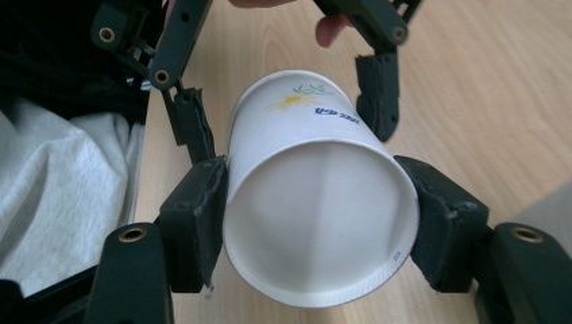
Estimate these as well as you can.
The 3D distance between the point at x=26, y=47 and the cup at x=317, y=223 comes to 29.3 centimetres.
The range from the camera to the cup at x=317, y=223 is 8.0 centimetres.
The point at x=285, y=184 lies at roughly 7.7 centimetres from the camera.
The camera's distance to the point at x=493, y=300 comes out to 6.5 centimetres.
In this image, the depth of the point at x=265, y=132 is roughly 8.3 centimetres.
